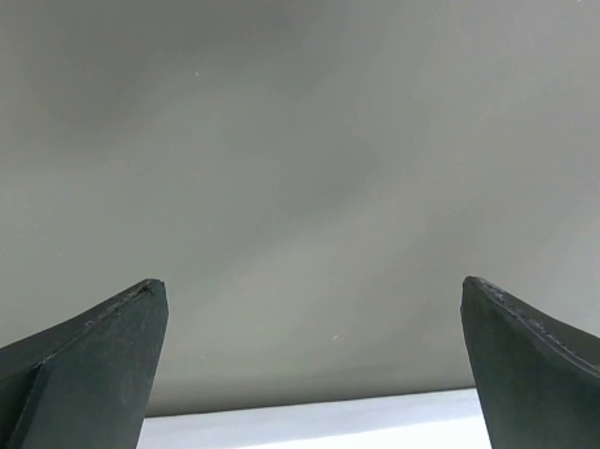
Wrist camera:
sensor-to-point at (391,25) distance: 201 millimetres
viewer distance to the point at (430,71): 215 millimetres
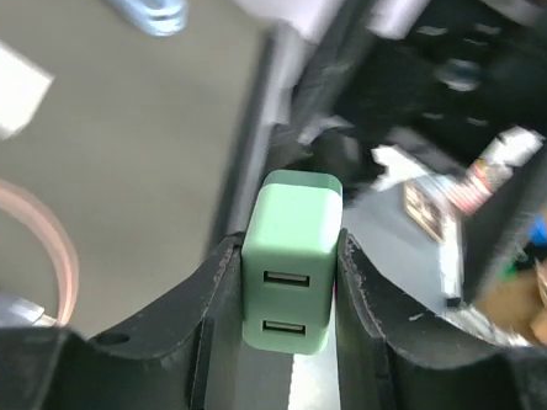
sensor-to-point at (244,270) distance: 126 millimetres
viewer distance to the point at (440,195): 1038 millimetres
